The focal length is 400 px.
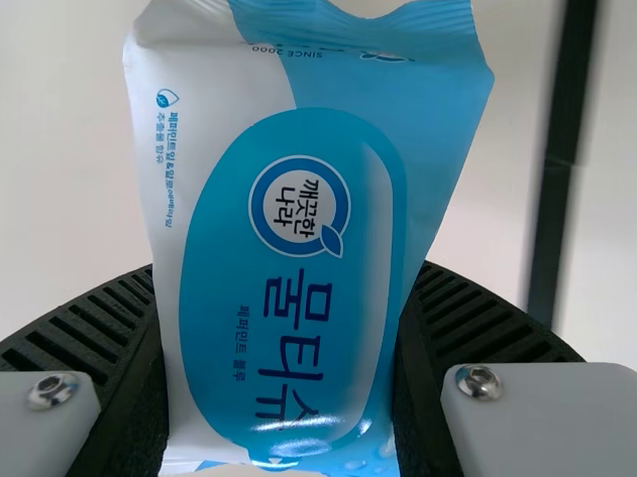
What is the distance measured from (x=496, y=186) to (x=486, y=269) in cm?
4.5

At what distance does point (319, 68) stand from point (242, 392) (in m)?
0.067

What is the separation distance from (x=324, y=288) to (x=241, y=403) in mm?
31

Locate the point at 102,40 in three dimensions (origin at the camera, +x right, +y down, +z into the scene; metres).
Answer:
(-0.139, -0.127, 0.252)

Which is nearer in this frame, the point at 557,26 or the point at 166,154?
the point at 166,154

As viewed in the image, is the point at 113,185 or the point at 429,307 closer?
the point at 429,307

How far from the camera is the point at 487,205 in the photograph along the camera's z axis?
0.687 ft

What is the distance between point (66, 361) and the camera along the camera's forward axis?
0.075 meters

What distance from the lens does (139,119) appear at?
0.074 meters

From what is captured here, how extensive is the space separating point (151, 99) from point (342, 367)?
0.065 meters

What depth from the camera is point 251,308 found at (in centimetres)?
8.0

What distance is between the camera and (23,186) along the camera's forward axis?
28.4 cm

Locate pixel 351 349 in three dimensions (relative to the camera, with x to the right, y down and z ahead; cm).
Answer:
(0.7, 2.3, 8.3)

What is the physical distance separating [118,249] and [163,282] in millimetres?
219

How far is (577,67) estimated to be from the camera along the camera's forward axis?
190 millimetres

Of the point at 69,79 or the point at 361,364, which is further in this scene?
the point at 69,79

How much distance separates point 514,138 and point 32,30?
312 mm

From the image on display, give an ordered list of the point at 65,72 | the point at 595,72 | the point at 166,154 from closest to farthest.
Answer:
1. the point at 166,154
2. the point at 595,72
3. the point at 65,72

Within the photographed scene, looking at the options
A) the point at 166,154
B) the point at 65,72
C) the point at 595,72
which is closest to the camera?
the point at 166,154

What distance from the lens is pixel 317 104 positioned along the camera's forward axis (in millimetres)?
73

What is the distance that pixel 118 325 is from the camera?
3.28 inches

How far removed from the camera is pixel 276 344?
8.1 centimetres

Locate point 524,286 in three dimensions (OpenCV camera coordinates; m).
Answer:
(0.110, 0.026, 0.210)
